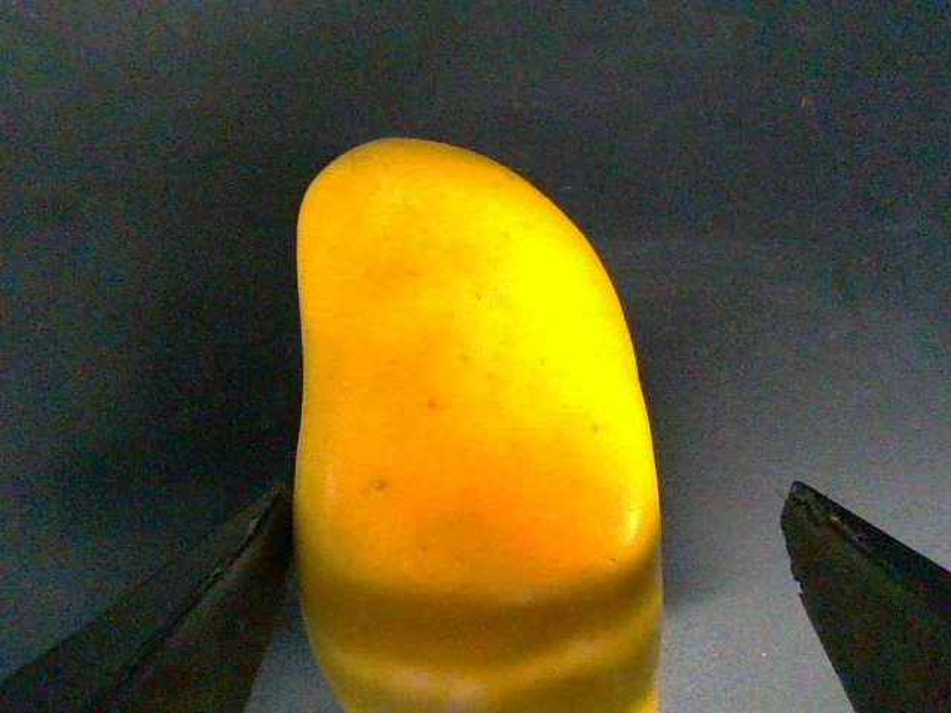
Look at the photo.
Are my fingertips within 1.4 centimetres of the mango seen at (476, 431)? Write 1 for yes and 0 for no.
0
